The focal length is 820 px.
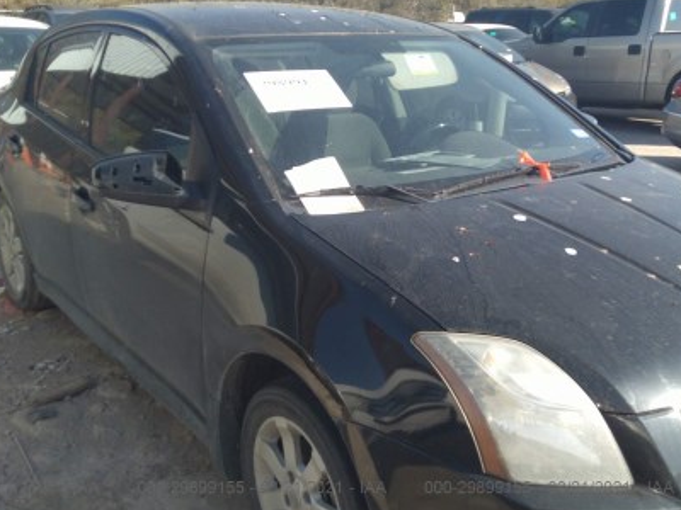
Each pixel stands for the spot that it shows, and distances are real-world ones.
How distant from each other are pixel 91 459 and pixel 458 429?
6.53ft

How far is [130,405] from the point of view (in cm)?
372

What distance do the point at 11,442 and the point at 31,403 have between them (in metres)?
0.31

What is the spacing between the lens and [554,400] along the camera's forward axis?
1.84 metres

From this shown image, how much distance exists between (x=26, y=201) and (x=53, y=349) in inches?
29.8

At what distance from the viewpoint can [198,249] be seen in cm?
266

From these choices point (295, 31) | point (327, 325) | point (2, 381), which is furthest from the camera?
point (2, 381)

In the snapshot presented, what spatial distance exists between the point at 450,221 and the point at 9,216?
3032mm

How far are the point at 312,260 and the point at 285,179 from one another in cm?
42

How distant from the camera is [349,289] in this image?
2149 millimetres

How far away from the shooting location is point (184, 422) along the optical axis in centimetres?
296

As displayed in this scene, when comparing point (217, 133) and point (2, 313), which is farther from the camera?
point (2, 313)

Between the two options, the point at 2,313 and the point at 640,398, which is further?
the point at 2,313

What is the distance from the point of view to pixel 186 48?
117 inches

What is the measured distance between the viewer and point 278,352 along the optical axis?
7.53 feet

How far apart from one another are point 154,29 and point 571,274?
1.91 m

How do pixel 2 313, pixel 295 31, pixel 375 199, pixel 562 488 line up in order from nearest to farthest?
pixel 562 488 < pixel 375 199 < pixel 295 31 < pixel 2 313

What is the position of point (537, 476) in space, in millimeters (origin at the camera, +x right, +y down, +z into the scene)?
(440, 498, 1796)

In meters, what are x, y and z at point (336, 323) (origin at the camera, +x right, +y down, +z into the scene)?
(-0.01, 0.18, 2.13)

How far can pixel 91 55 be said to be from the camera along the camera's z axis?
3.72 m

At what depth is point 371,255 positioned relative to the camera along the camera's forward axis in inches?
88.1

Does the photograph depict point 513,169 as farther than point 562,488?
Yes

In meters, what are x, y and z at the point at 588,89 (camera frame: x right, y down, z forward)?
(3.53, -2.36, 11.51)
